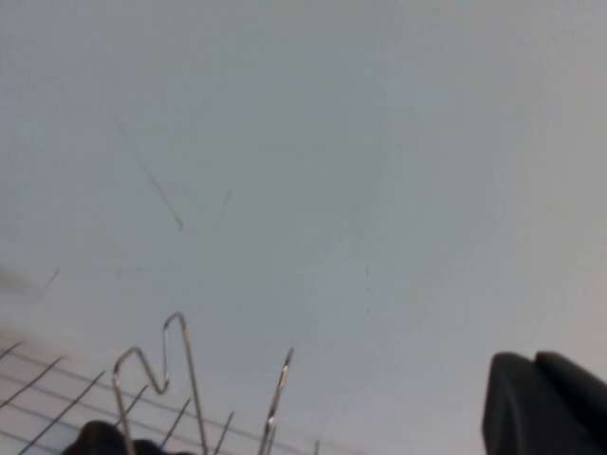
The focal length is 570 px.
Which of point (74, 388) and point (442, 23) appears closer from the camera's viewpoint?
point (442, 23)

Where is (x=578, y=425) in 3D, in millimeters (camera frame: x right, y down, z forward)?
(41, 27, 86)

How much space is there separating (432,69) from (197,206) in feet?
0.886

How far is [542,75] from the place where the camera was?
21.46 inches

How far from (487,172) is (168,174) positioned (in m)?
0.323

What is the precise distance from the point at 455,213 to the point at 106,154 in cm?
36.2

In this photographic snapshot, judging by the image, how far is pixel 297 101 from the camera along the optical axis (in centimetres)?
57.1

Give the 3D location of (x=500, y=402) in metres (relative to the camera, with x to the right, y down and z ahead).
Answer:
(0.037, 0.031, 0.109)

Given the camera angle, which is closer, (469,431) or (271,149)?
(271,149)

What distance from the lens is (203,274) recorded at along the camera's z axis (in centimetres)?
62.1

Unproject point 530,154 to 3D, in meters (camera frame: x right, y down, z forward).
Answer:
(0.223, -0.084, 0.566)

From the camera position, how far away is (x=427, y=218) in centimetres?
59.1

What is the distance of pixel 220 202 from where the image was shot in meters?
0.599

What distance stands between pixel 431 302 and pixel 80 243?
0.381 meters

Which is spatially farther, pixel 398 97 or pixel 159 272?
pixel 159 272

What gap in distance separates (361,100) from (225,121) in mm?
137

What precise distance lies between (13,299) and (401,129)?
0.456 metres

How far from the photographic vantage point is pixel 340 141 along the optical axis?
0.577 m

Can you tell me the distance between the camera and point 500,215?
1.918ft

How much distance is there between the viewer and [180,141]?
1.920 feet

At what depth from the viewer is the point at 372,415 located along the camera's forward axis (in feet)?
2.130
